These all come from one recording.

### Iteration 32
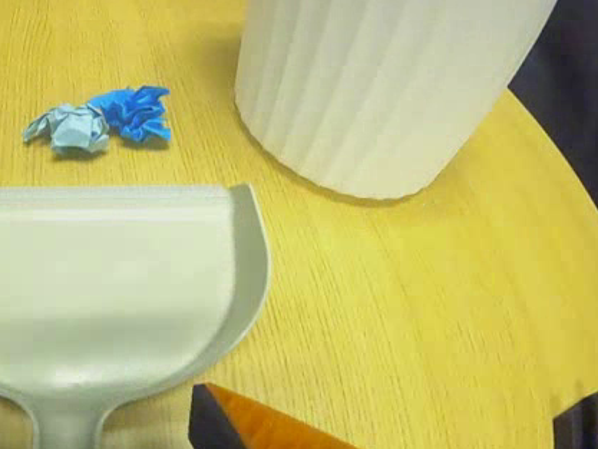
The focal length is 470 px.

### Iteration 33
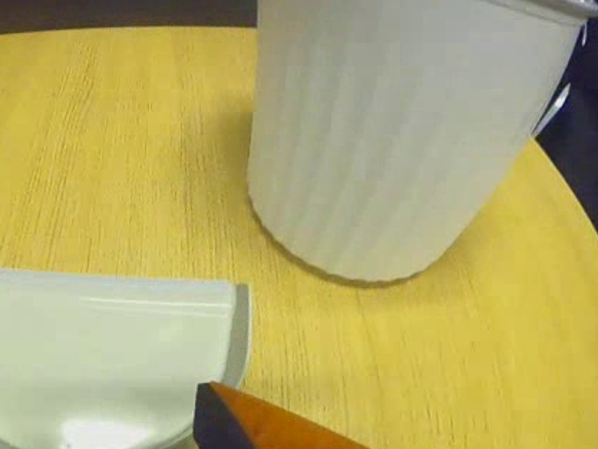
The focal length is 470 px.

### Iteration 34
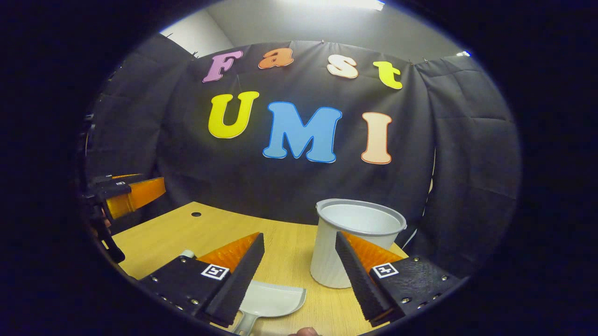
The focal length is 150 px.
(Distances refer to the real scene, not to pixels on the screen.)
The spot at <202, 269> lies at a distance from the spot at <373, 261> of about 11.1 centimeters.
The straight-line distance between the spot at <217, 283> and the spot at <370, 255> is 10.4 centimeters.
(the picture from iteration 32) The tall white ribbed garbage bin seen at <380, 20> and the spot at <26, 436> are 25.0 centimeters apart.
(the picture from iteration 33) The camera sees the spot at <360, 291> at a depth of 30.6 centimeters.
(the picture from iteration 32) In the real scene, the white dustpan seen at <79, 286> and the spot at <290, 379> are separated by 11.4 centimeters, point to point.
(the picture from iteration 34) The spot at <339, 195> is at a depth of 59.9 centimeters.
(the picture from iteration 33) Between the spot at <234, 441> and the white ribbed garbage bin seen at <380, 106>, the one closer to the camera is the spot at <234, 441>.
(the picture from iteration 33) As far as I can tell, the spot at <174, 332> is 24.3 centimeters from the camera.
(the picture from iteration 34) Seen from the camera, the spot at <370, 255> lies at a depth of 9.3 centimeters.
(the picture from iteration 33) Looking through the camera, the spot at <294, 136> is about 23.6 centimeters away.
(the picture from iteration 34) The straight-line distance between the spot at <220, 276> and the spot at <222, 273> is 0.4 centimeters.
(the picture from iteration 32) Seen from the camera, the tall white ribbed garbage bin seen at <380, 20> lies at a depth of 19.1 centimeters.
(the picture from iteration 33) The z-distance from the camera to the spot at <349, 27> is 17.1 centimeters.
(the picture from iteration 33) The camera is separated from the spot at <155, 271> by 28.2 centimeters.
